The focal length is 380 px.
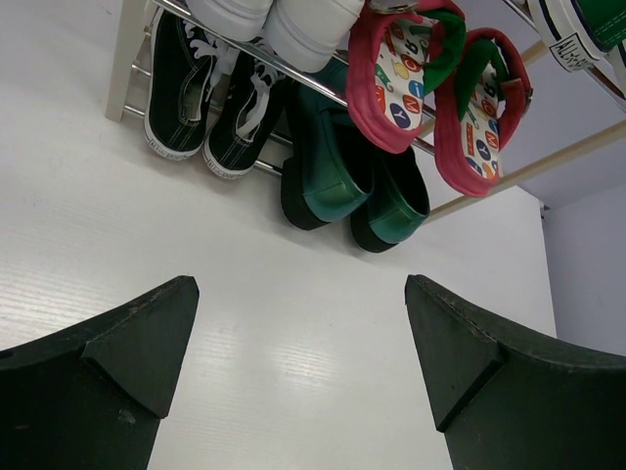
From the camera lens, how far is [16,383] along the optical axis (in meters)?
0.06

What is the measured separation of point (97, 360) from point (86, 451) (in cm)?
1.9

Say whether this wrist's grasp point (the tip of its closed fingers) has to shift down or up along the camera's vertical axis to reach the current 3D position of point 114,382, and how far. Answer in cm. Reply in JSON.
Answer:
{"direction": "down", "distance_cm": 1.7}

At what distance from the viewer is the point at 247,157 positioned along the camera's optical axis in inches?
17.53

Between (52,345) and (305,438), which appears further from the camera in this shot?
(305,438)

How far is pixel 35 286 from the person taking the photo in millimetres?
364

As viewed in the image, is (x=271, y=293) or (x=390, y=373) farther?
(x=390, y=373)

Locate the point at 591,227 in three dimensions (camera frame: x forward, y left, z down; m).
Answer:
(0.885, -0.644, -0.030)

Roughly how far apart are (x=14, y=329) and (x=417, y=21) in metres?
0.48

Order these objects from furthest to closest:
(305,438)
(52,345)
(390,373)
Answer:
(390,373) > (305,438) > (52,345)

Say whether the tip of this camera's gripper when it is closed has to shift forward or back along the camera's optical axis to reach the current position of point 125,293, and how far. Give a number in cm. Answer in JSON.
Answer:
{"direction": "forward", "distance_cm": 25.4}

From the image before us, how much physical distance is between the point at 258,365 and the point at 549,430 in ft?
1.39

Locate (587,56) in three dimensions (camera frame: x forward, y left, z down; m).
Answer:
(0.261, -0.188, -0.127)

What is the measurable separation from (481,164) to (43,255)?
1.512ft

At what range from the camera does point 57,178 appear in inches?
15.76

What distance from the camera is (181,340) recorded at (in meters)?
0.13

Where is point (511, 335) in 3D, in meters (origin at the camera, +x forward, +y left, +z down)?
(0.085, -0.044, 0.021)

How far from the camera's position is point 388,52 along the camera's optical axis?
1.267 ft

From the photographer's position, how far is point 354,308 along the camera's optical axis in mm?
552

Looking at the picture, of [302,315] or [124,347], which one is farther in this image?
[302,315]

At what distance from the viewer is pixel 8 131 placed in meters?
0.39

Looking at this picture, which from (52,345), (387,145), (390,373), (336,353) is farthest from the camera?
(390,373)

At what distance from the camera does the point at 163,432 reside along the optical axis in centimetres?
38.3

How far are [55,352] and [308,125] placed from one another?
44.3 centimetres

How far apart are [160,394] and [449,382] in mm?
85

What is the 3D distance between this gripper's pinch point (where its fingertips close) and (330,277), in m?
0.40

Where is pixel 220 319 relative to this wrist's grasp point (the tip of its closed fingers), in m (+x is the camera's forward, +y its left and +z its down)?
(0.297, 0.105, 0.076)
